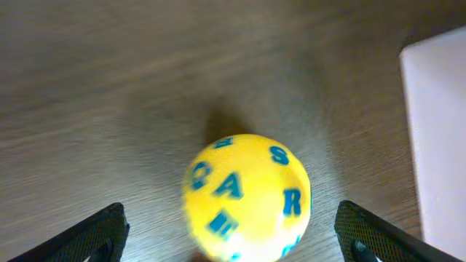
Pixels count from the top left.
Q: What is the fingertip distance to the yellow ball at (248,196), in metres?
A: 0.010 m away.
